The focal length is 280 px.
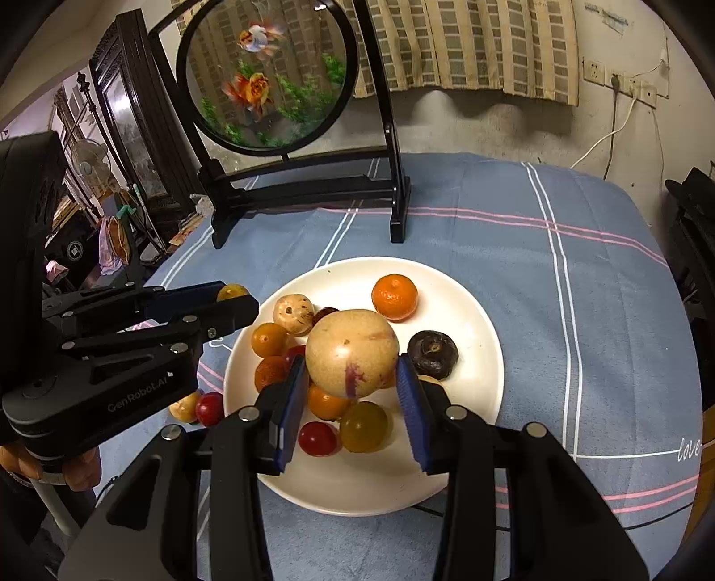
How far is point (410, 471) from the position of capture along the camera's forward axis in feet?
0.58

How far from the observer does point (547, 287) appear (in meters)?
0.25

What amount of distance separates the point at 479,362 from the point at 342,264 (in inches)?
7.09

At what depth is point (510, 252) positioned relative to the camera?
291 mm

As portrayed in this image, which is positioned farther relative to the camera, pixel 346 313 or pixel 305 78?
pixel 305 78

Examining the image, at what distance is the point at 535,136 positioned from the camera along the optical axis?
2.242 feet

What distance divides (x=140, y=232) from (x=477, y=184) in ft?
8.06

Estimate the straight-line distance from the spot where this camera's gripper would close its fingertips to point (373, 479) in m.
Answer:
0.12

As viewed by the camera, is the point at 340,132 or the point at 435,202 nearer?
the point at 435,202

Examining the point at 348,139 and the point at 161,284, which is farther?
the point at 348,139

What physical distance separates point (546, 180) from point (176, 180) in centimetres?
160.5

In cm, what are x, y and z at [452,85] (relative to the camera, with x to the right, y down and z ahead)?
(29.3, -61.7, 61.2)

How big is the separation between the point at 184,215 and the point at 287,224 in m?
1.26

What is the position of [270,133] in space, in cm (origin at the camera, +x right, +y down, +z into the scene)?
(-12.7, -24.0, 35.4)

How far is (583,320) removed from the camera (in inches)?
8.22

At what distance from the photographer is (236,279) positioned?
386 mm

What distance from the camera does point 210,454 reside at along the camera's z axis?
0.204 ft

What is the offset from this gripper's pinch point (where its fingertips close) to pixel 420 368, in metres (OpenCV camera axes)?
(0.054, 0.027, 0.088)

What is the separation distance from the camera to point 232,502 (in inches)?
1.69

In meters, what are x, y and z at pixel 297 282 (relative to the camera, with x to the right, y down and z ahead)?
(-0.064, -0.011, 0.307)

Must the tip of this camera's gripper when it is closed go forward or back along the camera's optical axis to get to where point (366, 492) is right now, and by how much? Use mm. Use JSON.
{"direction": "forward", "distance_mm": 38}

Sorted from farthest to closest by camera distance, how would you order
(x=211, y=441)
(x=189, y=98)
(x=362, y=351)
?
(x=189, y=98)
(x=362, y=351)
(x=211, y=441)

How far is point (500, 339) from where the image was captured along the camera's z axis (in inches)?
9.12

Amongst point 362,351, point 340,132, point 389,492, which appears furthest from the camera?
point 340,132

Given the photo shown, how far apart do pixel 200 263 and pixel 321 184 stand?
0.26 meters

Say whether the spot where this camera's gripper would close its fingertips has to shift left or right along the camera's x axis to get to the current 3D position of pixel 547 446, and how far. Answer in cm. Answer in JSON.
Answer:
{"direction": "right", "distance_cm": 5.5}

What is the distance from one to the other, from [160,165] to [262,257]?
130.7 cm
